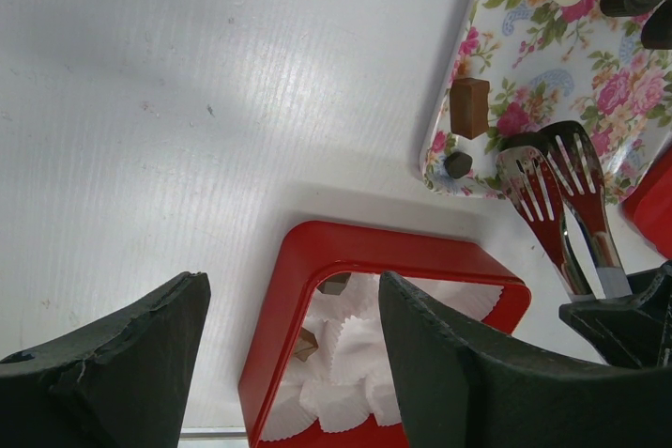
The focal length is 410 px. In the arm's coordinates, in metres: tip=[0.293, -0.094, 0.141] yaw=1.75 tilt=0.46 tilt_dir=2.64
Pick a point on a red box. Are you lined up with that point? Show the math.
Red box: at (326, 248)
Where the gripper would land: (234, 160)
Offset right in the image: about 0.047 m
Offset up in the image: about -0.048 m
Image right, in the arm's axes = (cos(yaw), sin(yaw)) = (cos(1.75), sin(1.75)) = (-0.178, 0.984)
Image up, in the arm's axes = (-sin(yaw), cos(yaw)) = (-0.984, -0.178)
Move = offset right * image right + offset up * image up = 0.047 * (-0.178, 0.984) + (-0.048) * (-0.984, -0.178) = (0.039, 0.055) m
New position = tip + move = (0.293, -0.094) + (0.039, 0.055) = (0.332, -0.039) m
Distance to move = sqrt(0.039^2 + 0.055^2) = 0.067 m
Lined up (within 0.02 m)? 0.067 >= 0.02, so no
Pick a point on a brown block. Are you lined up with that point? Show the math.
Brown block: at (469, 90)
Where the gripper would land: (234, 160)
Offset right in the image: about 0.144 m
Offset up in the image: about 0.038 m
Image right, in the arm's axes = (cos(yaw), sin(yaw)) = (cos(1.75), sin(1.75)) = (-0.178, 0.984)
Image up, in the arm's axes = (-sin(yaw), cos(yaw)) = (-0.984, -0.178)
Move = offset right * image right + offset up * image up = 0.144 * (-0.178, 0.984) + 0.038 * (-0.984, -0.178) = (-0.063, 0.135) m
New position = tip + move = (0.293, -0.094) + (-0.063, 0.135) = (0.230, 0.041) m
Distance to move = sqrt((-0.063)^2 + 0.135^2) = 0.149 m
Lined up (within 0.02 m)? 0.149 >= 0.02, so no
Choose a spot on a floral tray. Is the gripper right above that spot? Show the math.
Floral tray: at (566, 65)
Where the gripper would land: (234, 160)
Offset right in the image: about 0.230 m
Offset up in the image: about 0.048 m
Image right, in the arm's axes = (cos(yaw), sin(yaw)) = (cos(1.75), sin(1.75)) = (-0.178, 0.984)
Image up, in the arm's axes = (-sin(yaw), cos(yaw)) = (-0.984, -0.178)
Move = offset right * image right + offset up * image up = 0.230 * (-0.178, 0.984) + 0.048 * (-0.984, -0.178) = (-0.088, 0.218) m
New position = tip + move = (0.293, -0.094) + (-0.088, 0.218) = (0.205, 0.124) m
Distance to move = sqrt((-0.088)^2 + 0.218^2) = 0.235 m
Lined up (within 0.02 m)? 0.235 >= 0.02, so no
